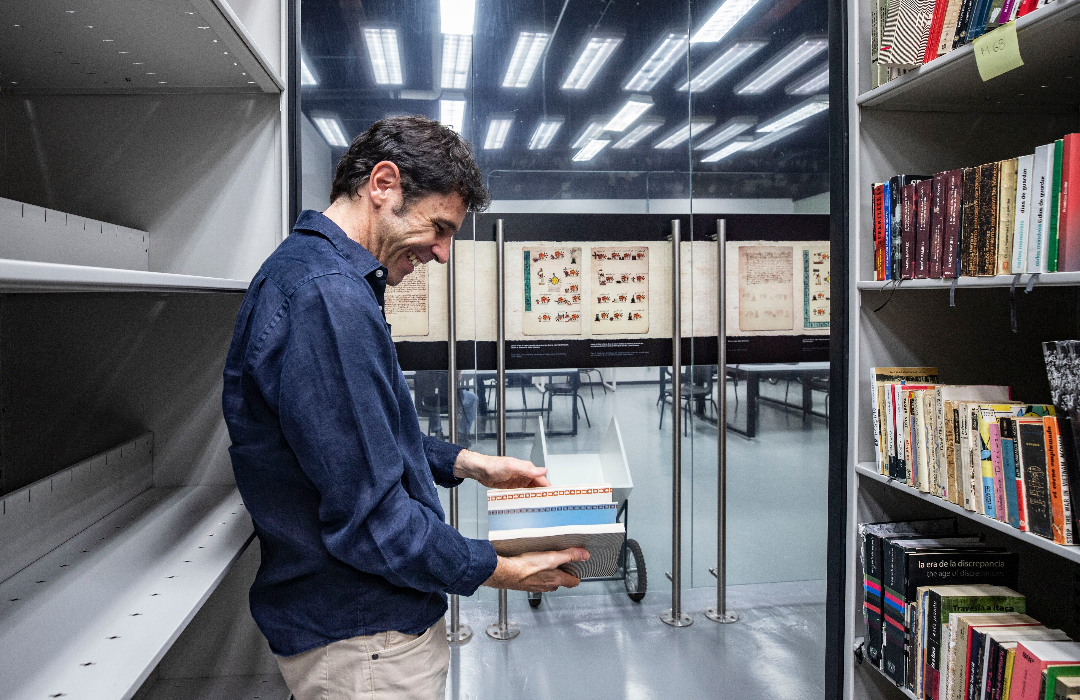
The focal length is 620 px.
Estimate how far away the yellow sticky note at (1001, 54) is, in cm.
127.8
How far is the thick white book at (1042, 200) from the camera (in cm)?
125.6
